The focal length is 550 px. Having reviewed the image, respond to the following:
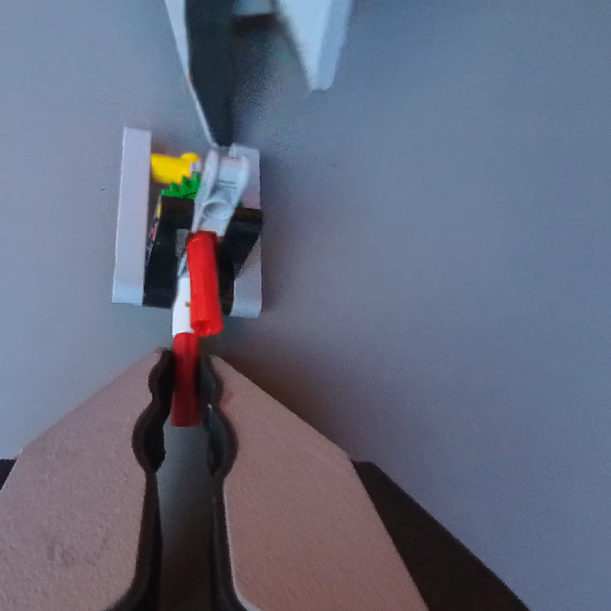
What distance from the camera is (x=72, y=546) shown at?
6.8cm

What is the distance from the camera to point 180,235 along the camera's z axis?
132 mm

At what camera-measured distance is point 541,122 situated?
0.765 feet

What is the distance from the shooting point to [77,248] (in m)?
0.154

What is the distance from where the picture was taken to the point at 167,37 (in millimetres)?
195

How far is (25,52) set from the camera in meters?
0.175
